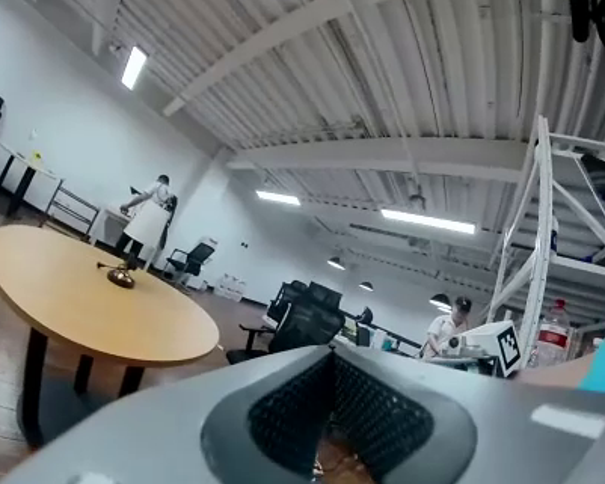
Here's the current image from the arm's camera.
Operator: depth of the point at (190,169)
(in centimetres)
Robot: 392.1 centimetres
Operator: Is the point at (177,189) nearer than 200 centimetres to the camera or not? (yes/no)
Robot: no
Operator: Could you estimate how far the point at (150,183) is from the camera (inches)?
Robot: 135.4 inches
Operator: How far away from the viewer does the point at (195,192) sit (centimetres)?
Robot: 401.0 centimetres
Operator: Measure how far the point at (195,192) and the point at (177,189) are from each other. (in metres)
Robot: 0.330 metres
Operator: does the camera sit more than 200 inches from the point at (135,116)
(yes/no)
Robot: no
